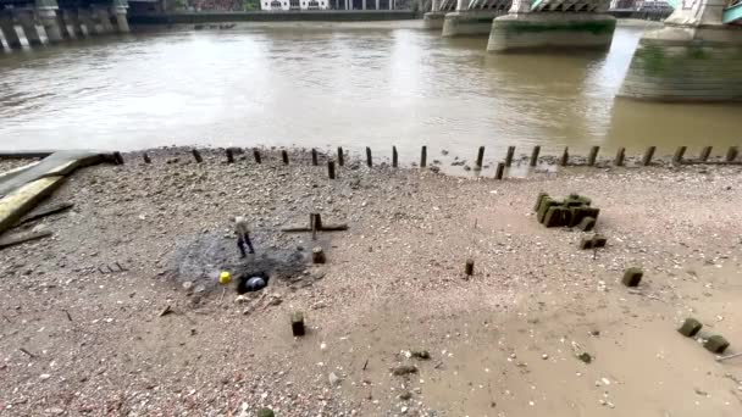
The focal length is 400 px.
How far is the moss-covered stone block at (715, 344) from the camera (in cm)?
593.0
